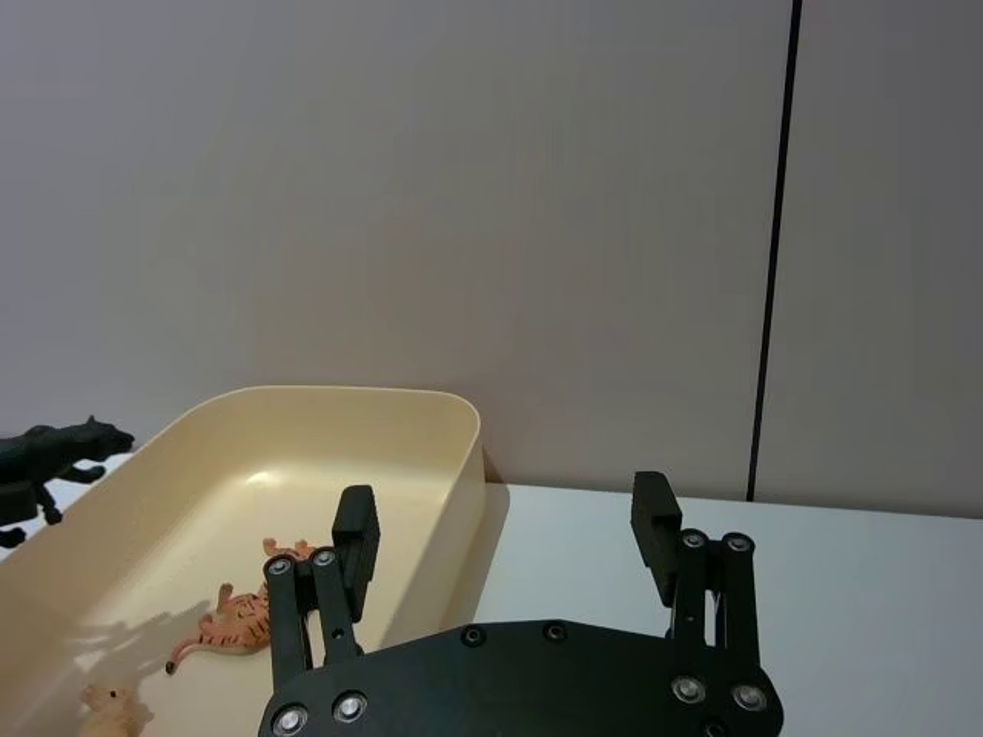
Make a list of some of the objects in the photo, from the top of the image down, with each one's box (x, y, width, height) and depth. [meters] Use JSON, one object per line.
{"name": "cream plastic bin", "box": [0, 387, 484, 350], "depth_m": 0.399}
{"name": "tan animal figurine", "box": [164, 537, 152, 139], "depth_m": 0.358}

